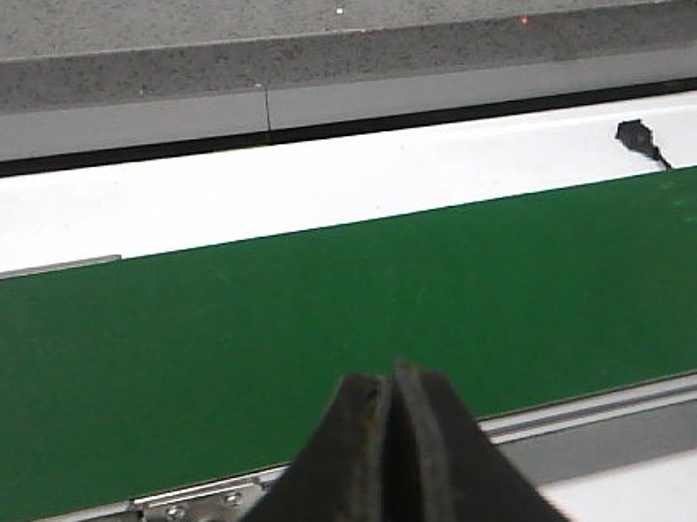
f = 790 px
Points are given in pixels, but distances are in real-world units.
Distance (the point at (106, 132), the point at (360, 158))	7.6 inches
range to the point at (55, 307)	16.6 inches
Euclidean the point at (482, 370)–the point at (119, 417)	6.7 inches
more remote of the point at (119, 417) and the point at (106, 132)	The point at (106, 132)
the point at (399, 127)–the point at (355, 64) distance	3.2 inches
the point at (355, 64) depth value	23.5 inches
